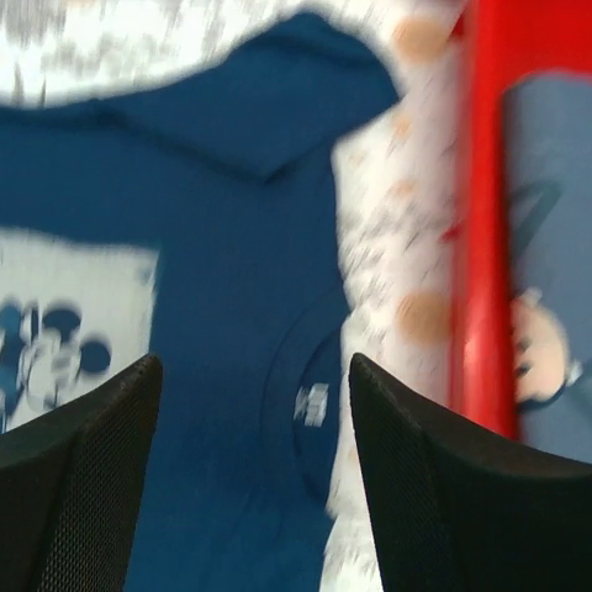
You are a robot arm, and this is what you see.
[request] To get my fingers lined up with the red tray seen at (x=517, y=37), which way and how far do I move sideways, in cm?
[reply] 18.4 right
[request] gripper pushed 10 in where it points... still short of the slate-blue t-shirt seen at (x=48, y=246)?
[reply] No.
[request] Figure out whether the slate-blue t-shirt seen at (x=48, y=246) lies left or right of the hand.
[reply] left
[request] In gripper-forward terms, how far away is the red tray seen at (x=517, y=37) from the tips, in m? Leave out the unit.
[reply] 0.282
